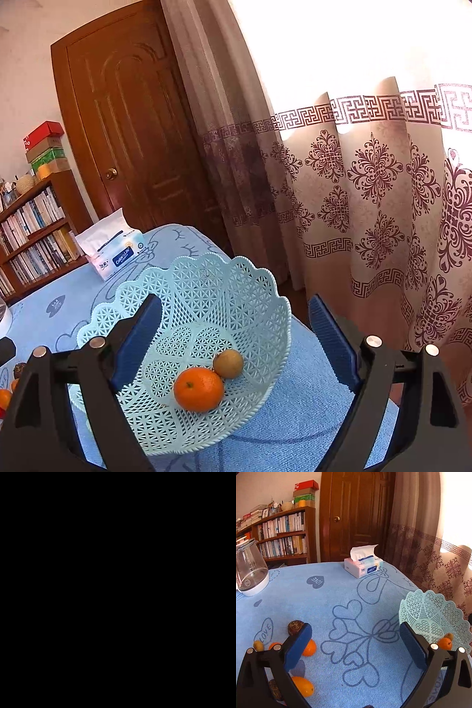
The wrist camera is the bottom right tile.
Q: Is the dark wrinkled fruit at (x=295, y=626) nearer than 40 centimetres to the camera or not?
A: Yes
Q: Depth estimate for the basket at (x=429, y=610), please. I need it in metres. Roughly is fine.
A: 0.26 metres
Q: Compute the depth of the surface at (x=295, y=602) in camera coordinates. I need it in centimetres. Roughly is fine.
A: 27 centimetres
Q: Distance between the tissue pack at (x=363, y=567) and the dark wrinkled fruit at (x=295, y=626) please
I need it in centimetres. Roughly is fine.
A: 28 centimetres
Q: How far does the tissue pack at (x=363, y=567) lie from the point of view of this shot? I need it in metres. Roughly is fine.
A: 0.37 metres
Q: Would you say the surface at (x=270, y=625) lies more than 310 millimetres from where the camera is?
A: No
